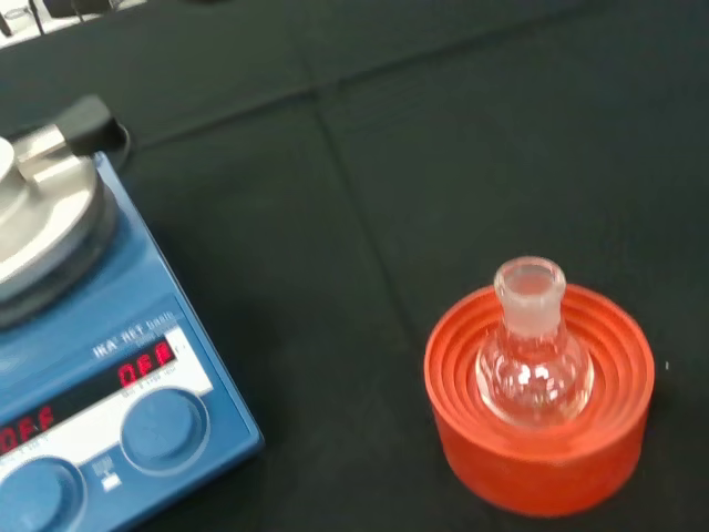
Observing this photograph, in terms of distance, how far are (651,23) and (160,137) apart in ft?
1.371

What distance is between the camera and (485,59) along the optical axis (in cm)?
56.7

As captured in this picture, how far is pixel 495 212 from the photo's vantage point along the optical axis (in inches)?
17.07

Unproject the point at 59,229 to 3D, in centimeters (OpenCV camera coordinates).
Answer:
(-15.9, -2.0, 36.4)

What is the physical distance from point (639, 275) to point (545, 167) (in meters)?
0.111

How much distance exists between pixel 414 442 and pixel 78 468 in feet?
0.517

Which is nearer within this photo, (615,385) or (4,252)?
(615,385)

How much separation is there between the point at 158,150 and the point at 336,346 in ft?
0.925

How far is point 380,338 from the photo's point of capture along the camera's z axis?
380 millimetres

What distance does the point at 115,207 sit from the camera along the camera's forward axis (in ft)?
1.333

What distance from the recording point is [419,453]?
325 millimetres

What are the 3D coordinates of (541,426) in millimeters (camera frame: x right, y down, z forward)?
(77, 67, 286)

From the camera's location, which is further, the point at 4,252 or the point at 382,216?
the point at 382,216

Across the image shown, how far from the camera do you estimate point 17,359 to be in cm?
34.7

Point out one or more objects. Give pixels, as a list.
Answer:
- small clear glass round-bottom flask (534, 361)

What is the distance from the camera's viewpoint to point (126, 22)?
2.561ft

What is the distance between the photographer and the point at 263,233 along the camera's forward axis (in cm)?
46.6

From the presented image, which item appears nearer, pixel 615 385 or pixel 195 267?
pixel 615 385
